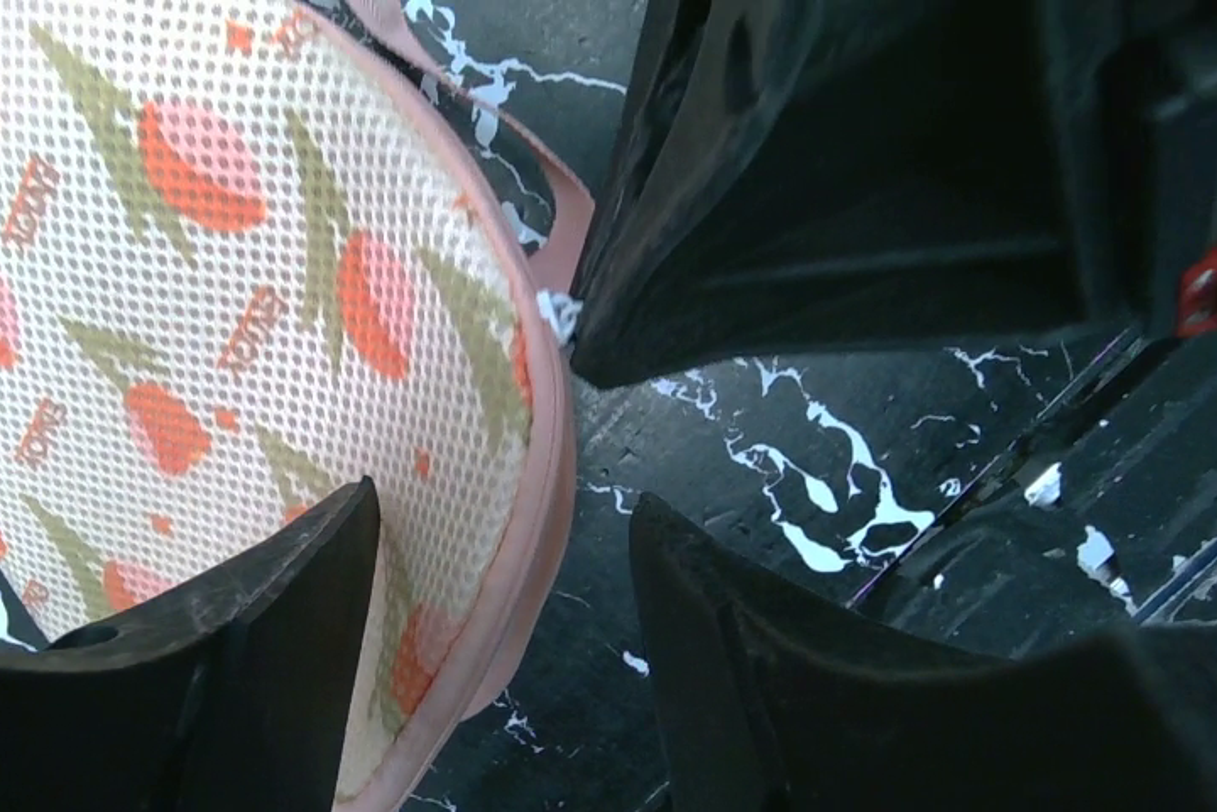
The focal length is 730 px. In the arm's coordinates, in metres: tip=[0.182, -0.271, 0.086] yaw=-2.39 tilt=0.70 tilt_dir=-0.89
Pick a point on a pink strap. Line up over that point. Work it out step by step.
Pink strap: at (555, 261)
Where the gripper would land: (499, 505)
Gap right in the image ~ 0.019 m
Gap up in the image ~ 0.051 m
Image right, in the arm's axes = (cos(yaw), sin(yaw)) = (cos(-2.39), sin(-2.39)) = (-0.731, -0.683)
Image up, in the arm's axes = (-sin(yaw), cos(yaw)) = (0.683, -0.731)
Move = gap right * image right + gap up * image up = 0.019 * (-0.731, -0.683) + 0.051 * (0.683, -0.731) = (0.021, -0.050) m
Target = tip + move = (0.182, -0.271) + (0.021, -0.050) = (0.203, -0.321) m
Length of the move = sqrt(0.021**2 + (-0.050)**2) = 0.054 m
Lined up before the move (within 0.02 m)? 0.054 >= 0.02, so no
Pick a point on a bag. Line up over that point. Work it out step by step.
Bag: at (171, 274)
Where the gripper would land: (499, 505)
Gap right in the image ~ -0.069 m
Gap up in the image ~ 0.046 m
Image right, in the arm's axes = (cos(yaw), sin(yaw)) = (cos(-2.39), sin(-2.39)) = (-0.731, -0.683)
Image up, in the arm's axes = (-sin(yaw), cos(yaw)) = (0.683, -0.731)
Move = gap right * image right + gap up * image up = -0.069 * (-0.731, -0.683) + 0.046 * (0.683, -0.731) = (0.082, 0.014) m
Target = tip + move = (0.182, -0.271) + (0.082, 0.014) = (0.264, -0.257) m
Length of the move = sqrt(0.082**2 + 0.014**2) = 0.083 m
Lined up before the move (within 0.02 m)? 0.083 >= 0.02, so no
